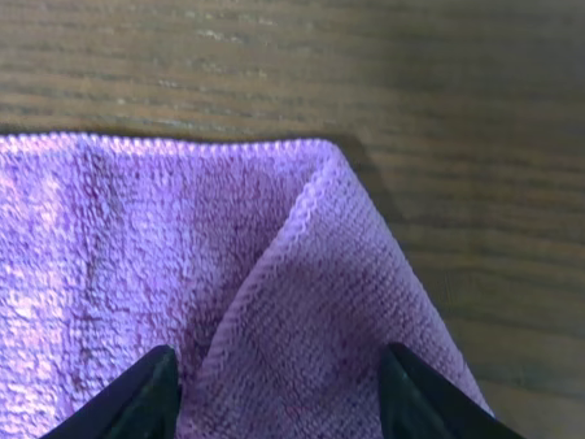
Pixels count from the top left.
Query: What depth would a depth sensor at the camera report for the surface at (223, 18), in metres? Just the number.
Result: 0.123
Query: What depth would a depth sensor at the camera report for the surface at (29, 174), in metres? Just the number.
Result: 0.112
Query: What depth would a depth sensor at the camera report for the surface at (463, 61), in metres? Just the number.
Result: 0.124
Query: What depth would a depth sensor at the camera report for the surface at (117, 250), in metres? Just the number.
Result: 0.110
Query: What depth would a depth sensor at the camera report for the surface at (131, 412), in metres? Just the number.
Result: 0.069
Query: What depth would a depth sensor at the camera report for the surface at (223, 40), in metres? Just the number.
Result: 0.122
Query: How far is the surface at (117, 250) from the surface at (463, 61), in metres? Just the number.
Result: 0.111
Query: I want to know how far the surface at (388, 203) is from the camera. (Unit: metres) Just the number.
Result: 0.116
